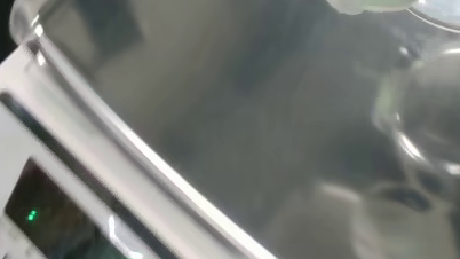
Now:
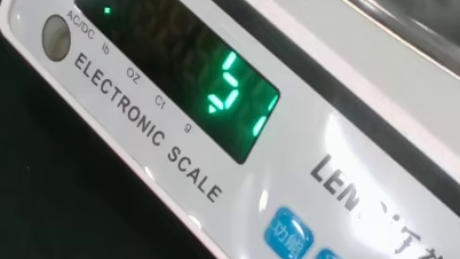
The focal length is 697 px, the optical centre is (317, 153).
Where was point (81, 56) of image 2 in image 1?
[6, 256]
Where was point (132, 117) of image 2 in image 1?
out of view
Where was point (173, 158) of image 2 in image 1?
out of view
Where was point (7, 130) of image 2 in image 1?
out of view
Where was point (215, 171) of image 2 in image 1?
out of view
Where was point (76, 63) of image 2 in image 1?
out of view
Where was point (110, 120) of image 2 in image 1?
out of view
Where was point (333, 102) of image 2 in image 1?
out of view
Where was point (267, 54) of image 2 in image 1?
out of view
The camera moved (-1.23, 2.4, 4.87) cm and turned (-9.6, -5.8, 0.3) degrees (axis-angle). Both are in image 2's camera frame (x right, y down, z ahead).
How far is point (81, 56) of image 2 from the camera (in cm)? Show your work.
In image 1: (6, 256)
Lens distortion: small
Corrected for the turn = (6, 256) rotated by (9.6, 5.8, -0.3) degrees = (90, 138)
Shift in y = 138 - 56 = 82 px
Pixels from centre = 138 - 153 = -15 px
Depth = (focal length × move down - pixels from centre × move ahead) / shift = (697 × 2.4 - (-15) × 4.87) / 82 = (1672.8 - (-73.05)) / 82 = 1745.85 / 82 = 21.3 cm
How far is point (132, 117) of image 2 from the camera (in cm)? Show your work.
In image 1: out of view, so can't triangulate
Depth by eye ≈ 21.0 cm
